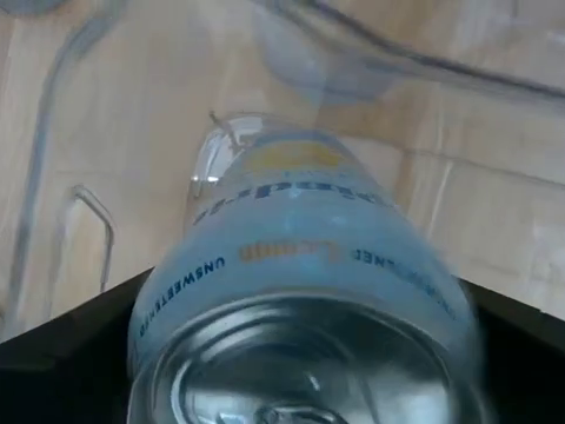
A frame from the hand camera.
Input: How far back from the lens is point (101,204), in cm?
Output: Roughly 17.8 cm.
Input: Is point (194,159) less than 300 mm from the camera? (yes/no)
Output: Yes.
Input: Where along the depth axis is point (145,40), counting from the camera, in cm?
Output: Roughly 17.0 cm.
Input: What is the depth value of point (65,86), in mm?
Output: Roughly 171 mm.
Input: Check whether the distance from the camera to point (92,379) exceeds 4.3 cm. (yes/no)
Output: Yes.
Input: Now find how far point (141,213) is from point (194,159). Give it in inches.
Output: Roughly 1.4 in.
